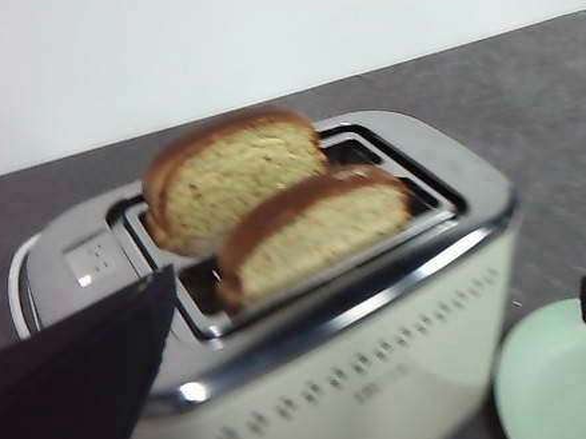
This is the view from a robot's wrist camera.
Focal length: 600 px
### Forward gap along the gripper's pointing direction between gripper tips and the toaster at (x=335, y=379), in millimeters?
approx. 125 millimeters

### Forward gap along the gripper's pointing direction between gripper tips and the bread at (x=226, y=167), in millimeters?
approx. 202 millimeters

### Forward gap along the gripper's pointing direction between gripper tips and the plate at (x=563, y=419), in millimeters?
approx. 223 millimeters

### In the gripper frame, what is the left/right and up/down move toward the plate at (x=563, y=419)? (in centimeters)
12.8 centimeters right; 24.9 centimeters down

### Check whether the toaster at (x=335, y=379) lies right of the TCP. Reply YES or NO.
NO

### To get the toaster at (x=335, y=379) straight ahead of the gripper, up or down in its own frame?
down

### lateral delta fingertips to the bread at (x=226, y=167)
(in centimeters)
8.7 centimeters left

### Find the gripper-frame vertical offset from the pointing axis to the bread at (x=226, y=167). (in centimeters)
5.0 centimeters down

